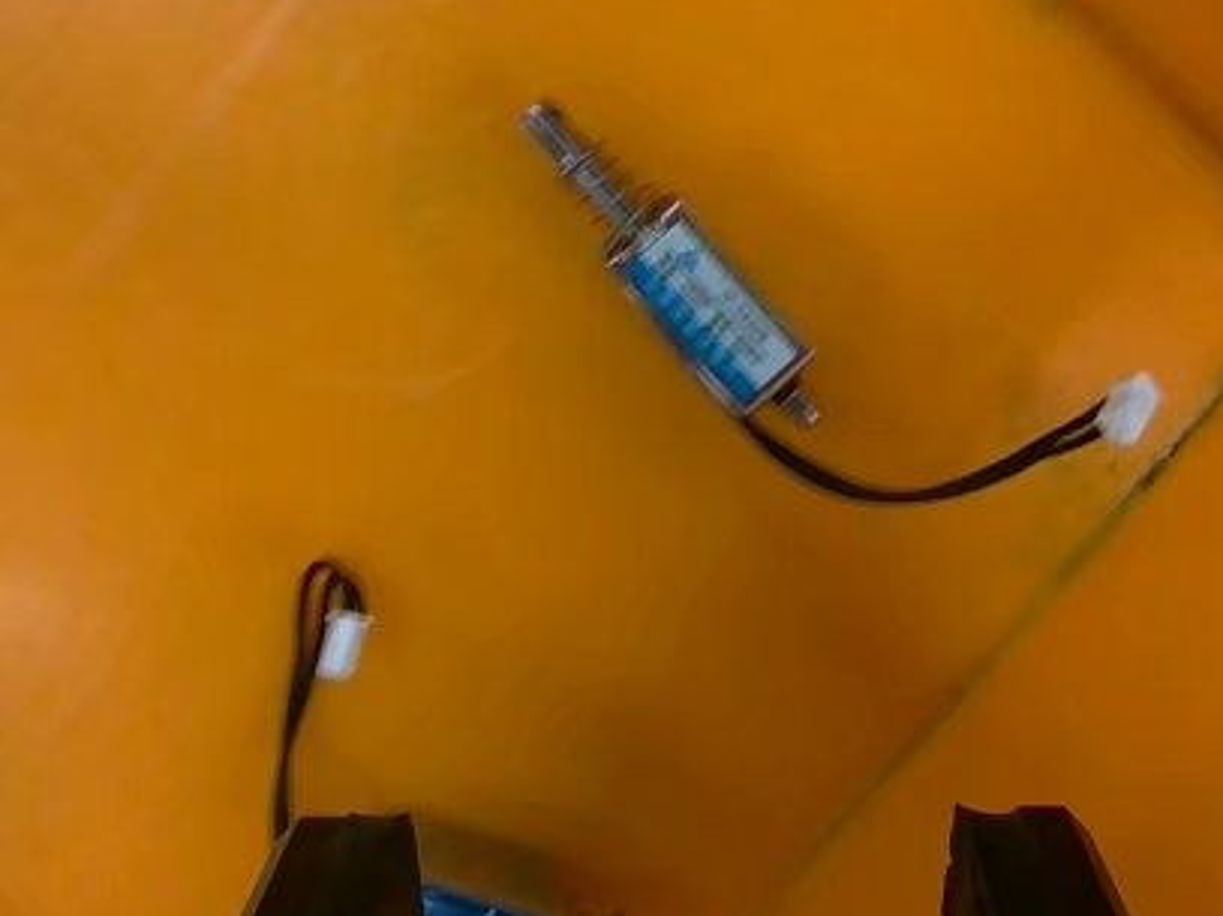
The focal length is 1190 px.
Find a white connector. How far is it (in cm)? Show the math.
Pixel: (1128, 412)
Endpoints: (1111, 443), (1146, 373)
Size in pixels = sqrt((1146 - 1111)^2 + (443 - 373)^2) = 78 px
Real size: about 1.3 cm
Depth = focal length * real size / size in pixels = 1190 * 1.3 / 78 = 19.8 cm
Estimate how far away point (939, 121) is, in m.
0.181
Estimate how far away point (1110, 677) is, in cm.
17.9
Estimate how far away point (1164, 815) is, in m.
0.157
